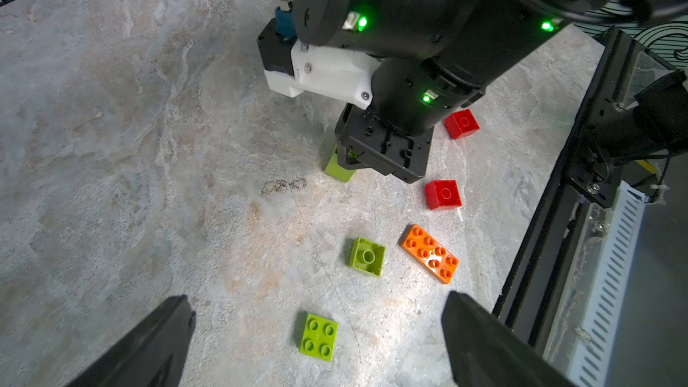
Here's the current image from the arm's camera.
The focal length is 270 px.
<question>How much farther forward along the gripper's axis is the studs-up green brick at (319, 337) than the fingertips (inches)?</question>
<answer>Approximately 3.8 inches</answer>
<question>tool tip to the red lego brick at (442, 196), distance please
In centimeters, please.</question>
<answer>Approximately 28.0 centimeters</answer>
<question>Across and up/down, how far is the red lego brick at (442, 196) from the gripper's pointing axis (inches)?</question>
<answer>Right by 6.2 inches, down by 4.0 inches</answer>
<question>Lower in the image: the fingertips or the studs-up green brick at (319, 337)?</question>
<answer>The studs-up green brick at (319, 337)</answer>
